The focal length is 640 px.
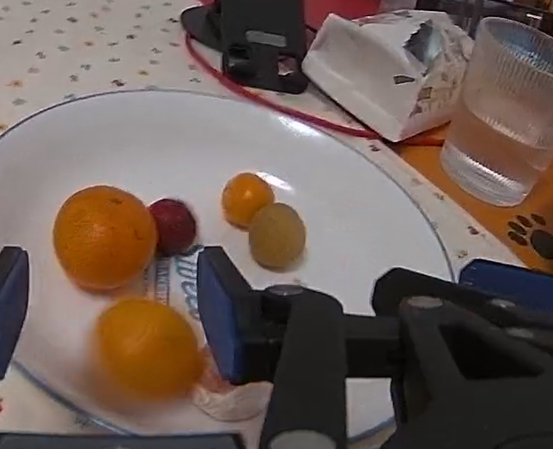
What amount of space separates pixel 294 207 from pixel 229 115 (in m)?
0.058

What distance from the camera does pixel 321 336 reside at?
0.312 feet

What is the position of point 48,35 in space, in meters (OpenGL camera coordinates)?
(-0.156, 0.130, -0.409)

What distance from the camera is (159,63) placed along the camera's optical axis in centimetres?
42.8

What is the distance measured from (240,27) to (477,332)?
37.6 centimetres

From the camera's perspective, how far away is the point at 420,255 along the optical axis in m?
0.287

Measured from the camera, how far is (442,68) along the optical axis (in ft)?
1.343

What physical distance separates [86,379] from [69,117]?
5.23 inches

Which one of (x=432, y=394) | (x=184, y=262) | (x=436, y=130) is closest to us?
(x=432, y=394)

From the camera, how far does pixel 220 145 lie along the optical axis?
32.4 centimetres

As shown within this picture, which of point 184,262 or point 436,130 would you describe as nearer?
point 184,262

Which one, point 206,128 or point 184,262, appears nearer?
point 184,262

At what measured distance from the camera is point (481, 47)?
14.57 inches

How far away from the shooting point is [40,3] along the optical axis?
1.495ft

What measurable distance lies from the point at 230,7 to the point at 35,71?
14.8 cm

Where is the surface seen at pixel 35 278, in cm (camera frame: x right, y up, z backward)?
(-9.4, -2.3, -24.2)

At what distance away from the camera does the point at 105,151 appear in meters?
0.297

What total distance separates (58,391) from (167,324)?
1.86 inches

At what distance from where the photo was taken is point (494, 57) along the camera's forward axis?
0.364 meters

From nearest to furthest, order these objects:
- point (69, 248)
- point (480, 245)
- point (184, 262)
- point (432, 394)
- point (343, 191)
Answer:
point (432, 394) < point (69, 248) < point (184, 262) < point (343, 191) < point (480, 245)

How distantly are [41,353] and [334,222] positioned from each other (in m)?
0.159

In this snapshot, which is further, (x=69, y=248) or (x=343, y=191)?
(x=343, y=191)

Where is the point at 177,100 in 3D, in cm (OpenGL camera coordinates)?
(-5.0, 6.3, -31.9)
